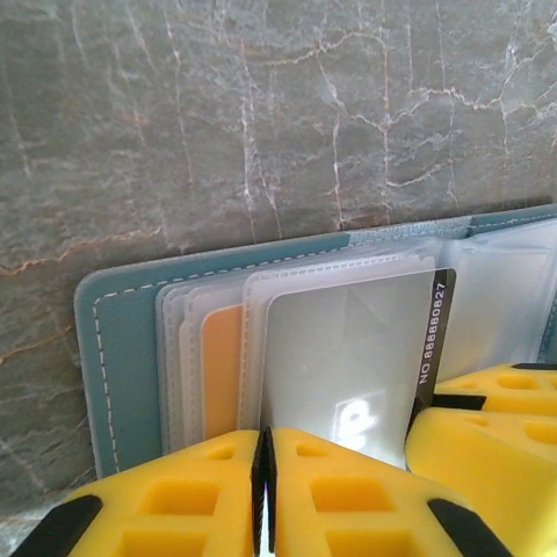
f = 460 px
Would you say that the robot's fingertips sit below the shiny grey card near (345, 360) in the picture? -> yes
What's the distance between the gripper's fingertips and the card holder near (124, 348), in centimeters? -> 3.6 cm
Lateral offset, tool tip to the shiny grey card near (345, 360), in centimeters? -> 1.8 cm to the right
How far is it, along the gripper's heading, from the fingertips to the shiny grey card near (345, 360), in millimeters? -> 13 mm
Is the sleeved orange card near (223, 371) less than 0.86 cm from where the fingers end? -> no
